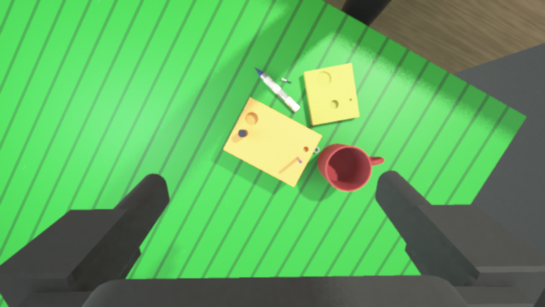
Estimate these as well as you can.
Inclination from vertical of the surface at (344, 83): 90°
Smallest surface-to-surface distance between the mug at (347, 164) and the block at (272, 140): 3 centimetres
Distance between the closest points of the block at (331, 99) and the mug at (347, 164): 5 centimetres
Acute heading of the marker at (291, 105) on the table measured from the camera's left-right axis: 44°
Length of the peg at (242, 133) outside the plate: 3 centimetres
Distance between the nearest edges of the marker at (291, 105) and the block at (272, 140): 2 centimetres
